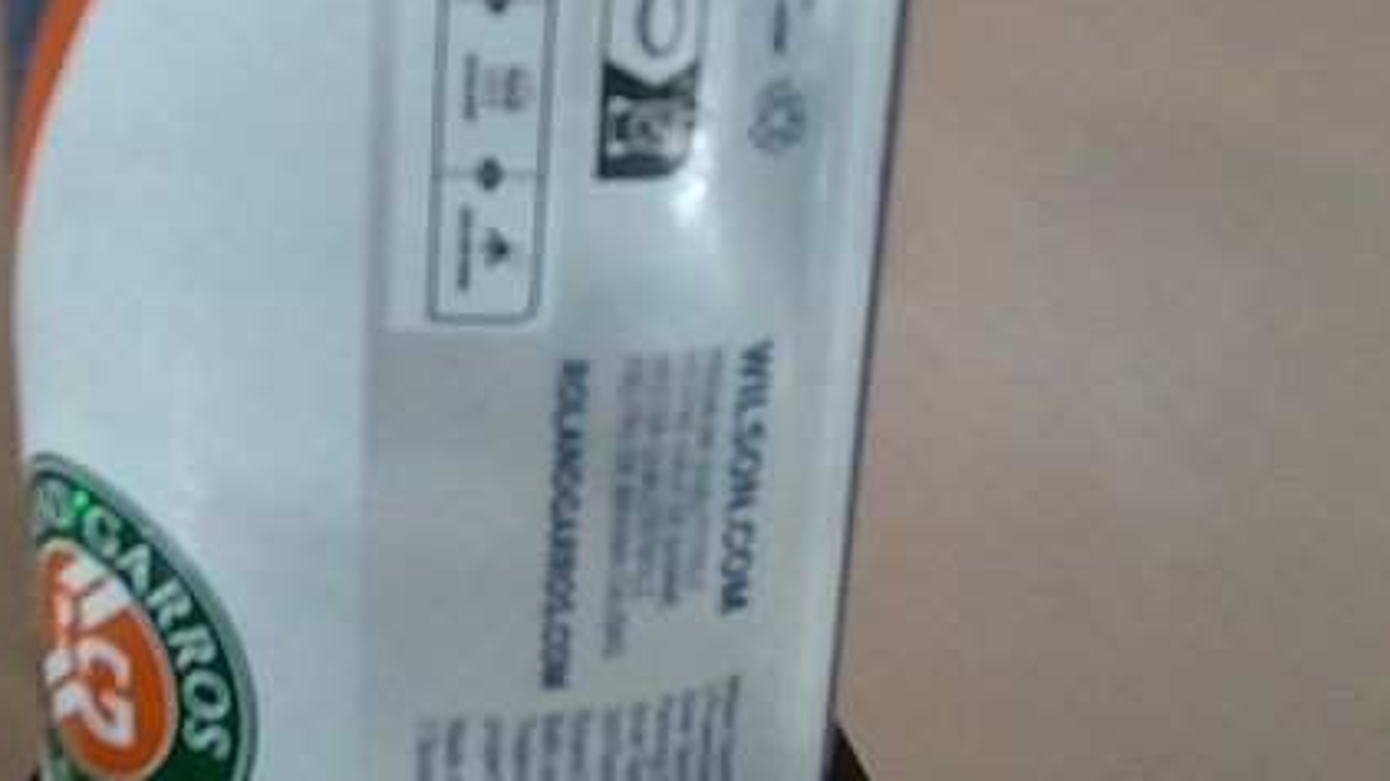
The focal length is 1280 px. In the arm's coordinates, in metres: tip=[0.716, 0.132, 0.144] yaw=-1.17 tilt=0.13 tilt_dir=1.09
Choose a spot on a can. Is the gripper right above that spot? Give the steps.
Can: pixel (472, 255)
Going straight down, the gripper lands at: (543, 495)
Error right in the image ≈ 0.013 m (measured parallel to the ground, though from here the point appears left of the landing spot)
Error up in the image ≈ 0.062 m
Image right, in the arm's axes = (cos(yaw), sin(yaw)) = (cos(-1.17), sin(-1.17)) = (0.390, -0.921)
Image up, in the arm's axes = (-sin(yaw), cos(yaw)) = (0.921, 0.390)
Move = error right × image right + error up × image up = 0.013 × (0.390, -0.921) + 0.062 × (0.921, 0.390) = (0.062, 0.012) m
New position = tip + move = (0.716, 0.132) + (0.062, 0.012) = (0.778, 0.144) m
Distance to move = √(0.062² + 0.012²) = 0.063 m
Lined up (within 0.02 m)? 0.063 ≥ 0.02, so no
